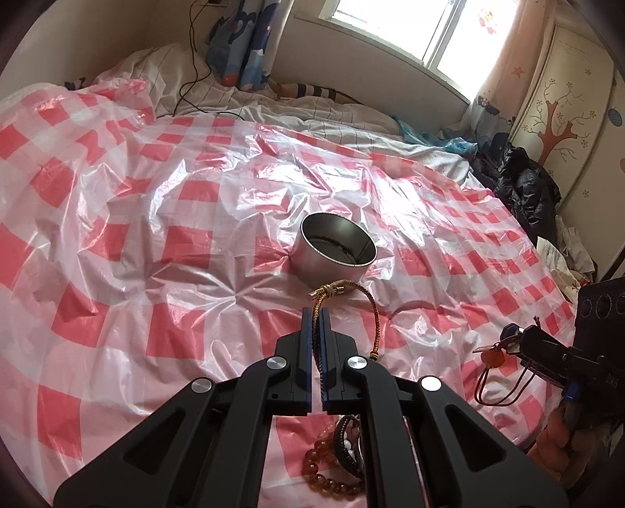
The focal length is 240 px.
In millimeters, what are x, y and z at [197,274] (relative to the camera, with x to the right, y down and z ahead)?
(-120, 20, 237)

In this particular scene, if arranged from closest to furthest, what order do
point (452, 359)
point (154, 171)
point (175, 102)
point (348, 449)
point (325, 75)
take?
1. point (348, 449)
2. point (452, 359)
3. point (154, 171)
4. point (175, 102)
5. point (325, 75)

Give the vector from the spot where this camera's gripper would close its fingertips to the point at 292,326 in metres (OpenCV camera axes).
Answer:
(-0.017, 0.036, 0.098)

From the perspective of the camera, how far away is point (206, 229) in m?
0.271

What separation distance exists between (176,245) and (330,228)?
20.0cm

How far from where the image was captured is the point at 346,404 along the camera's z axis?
6.6 cm

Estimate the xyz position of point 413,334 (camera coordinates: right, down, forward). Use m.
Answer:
(0.125, 0.097, 0.263)

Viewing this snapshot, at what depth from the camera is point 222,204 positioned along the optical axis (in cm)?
30.8

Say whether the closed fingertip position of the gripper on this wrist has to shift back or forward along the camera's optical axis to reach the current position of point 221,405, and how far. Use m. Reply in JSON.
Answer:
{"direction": "back", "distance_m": 0.068}

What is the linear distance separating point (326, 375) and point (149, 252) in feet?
0.791

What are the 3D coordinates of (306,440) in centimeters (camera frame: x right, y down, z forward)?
(-0.3, 14.8, 15.0)

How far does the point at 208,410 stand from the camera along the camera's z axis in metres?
0.056

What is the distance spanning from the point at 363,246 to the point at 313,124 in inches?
22.17

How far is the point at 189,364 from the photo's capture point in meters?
0.167

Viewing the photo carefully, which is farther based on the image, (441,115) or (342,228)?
(441,115)

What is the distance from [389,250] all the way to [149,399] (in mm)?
356

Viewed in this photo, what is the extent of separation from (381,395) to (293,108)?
874 mm

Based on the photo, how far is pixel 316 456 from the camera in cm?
13.6

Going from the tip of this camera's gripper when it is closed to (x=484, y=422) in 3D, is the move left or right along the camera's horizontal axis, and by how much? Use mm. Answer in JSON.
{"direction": "right", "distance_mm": 50}

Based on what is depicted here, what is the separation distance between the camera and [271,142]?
1.712ft

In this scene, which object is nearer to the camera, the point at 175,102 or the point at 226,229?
the point at 226,229

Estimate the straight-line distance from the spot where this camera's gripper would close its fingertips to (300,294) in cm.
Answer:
13.5

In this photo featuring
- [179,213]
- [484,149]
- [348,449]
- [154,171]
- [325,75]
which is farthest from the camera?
[484,149]

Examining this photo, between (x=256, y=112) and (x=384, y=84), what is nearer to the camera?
(x=256, y=112)

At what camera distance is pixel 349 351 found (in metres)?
0.090

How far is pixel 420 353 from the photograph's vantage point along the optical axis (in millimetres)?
239

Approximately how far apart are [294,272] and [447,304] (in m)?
0.247
